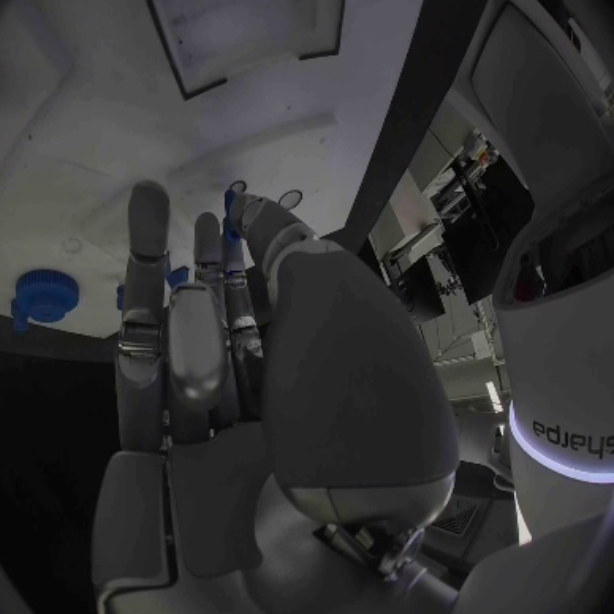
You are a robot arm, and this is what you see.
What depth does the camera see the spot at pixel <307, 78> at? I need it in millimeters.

about 86 mm

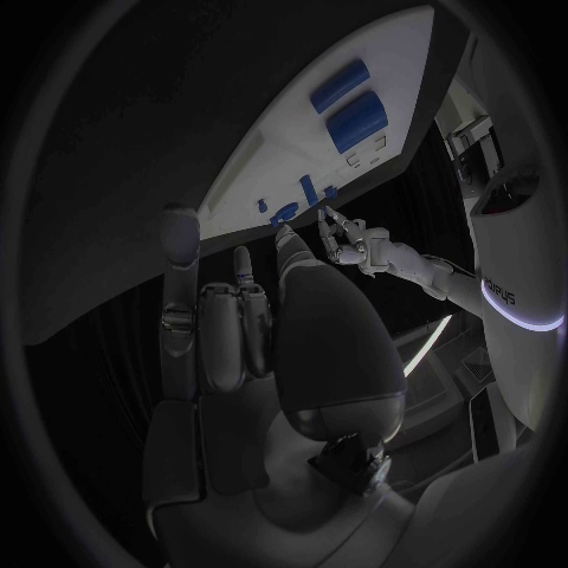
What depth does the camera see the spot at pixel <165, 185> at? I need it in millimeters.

about 110 mm

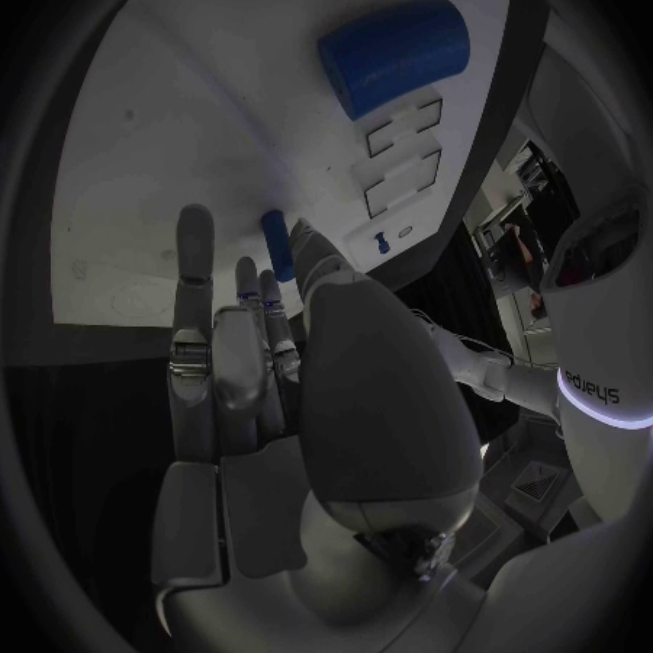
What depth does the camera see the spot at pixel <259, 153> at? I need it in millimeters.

about 77 mm

